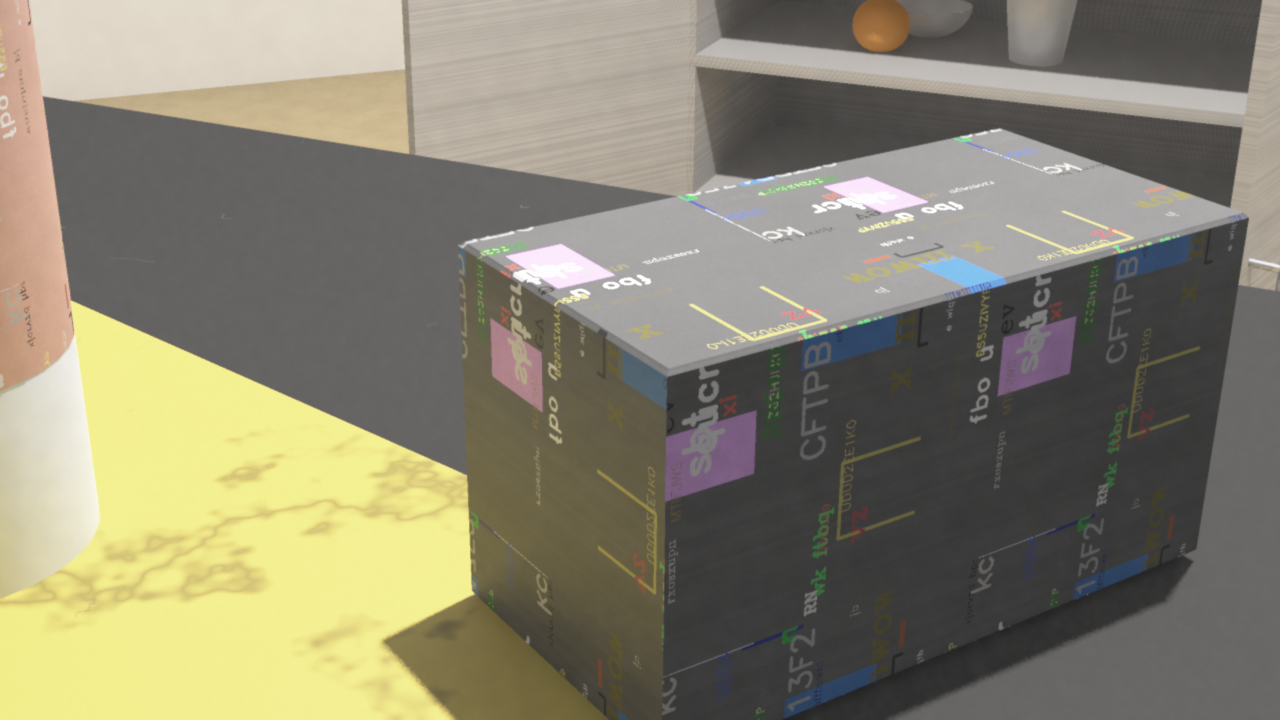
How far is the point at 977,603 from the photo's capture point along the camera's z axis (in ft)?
0.994

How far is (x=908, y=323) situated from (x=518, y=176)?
0.970ft

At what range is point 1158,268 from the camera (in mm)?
298

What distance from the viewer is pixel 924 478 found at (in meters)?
0.283

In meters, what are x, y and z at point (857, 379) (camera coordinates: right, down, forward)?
(0.033, 0.003, 0.267)

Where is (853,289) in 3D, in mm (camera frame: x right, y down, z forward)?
(34, -11, 273)

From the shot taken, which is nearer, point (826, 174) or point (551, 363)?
point (551, 363)

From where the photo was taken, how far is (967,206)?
0.310m

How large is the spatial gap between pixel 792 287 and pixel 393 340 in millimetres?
178

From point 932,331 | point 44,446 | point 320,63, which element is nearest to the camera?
point 932,331

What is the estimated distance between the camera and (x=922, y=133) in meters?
2.173

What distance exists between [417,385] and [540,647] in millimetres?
120

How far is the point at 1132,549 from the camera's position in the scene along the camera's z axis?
1.061ft

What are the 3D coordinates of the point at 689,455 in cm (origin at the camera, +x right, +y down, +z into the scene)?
(0.7, 1.4, 25.3)

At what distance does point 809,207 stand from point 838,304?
0.148 feet

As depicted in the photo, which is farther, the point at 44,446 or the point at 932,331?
the point at 44,446

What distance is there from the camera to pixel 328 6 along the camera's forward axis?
12.048ft

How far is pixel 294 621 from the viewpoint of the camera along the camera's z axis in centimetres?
31.2

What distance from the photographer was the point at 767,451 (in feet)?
0.857

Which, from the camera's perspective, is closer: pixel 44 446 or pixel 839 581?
pixel 839 581

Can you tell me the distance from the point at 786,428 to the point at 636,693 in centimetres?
4.9

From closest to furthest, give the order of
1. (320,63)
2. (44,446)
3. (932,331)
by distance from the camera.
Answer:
(932,331) < (44,446) < (320,63)

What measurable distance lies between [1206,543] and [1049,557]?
50 mm
